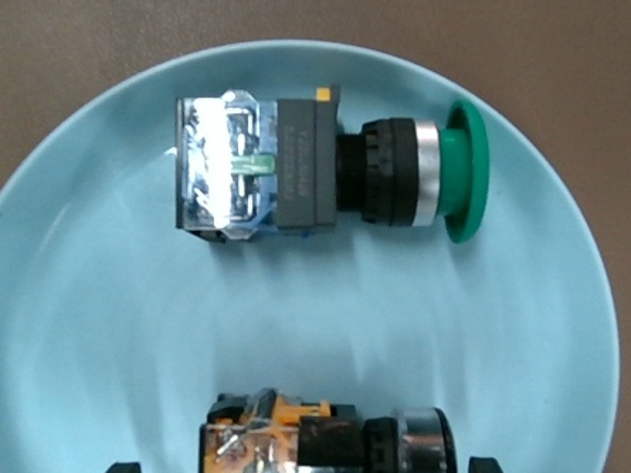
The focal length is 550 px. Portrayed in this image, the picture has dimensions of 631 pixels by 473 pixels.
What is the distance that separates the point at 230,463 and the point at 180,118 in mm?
88

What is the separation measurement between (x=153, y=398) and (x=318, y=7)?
0.128 meters

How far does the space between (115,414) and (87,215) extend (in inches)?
2.33

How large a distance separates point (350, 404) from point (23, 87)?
5.33 inches

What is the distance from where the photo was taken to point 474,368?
0.552ft

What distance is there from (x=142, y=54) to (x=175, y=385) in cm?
9.9

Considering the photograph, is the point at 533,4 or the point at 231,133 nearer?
the point at 231,133

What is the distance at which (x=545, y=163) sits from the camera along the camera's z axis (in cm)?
15.1

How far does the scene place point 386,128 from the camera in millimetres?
142

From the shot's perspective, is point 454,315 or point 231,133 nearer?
point 231,133

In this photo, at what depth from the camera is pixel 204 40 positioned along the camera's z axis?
0.552 feet

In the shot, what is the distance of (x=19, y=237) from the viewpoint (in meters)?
0.152

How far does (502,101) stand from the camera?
172mm

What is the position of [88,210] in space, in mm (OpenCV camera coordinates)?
(-65, -7, 162)

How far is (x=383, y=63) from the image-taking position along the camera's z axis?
0.490ft

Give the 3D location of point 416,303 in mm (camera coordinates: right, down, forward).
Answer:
(31, 21, 167)

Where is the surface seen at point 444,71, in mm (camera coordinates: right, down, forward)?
(40, -51, 171)

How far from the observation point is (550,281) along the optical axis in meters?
0.163

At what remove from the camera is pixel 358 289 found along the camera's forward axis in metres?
0.167

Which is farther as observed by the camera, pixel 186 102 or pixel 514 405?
pixel 514 405

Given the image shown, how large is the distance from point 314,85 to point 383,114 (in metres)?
0.021
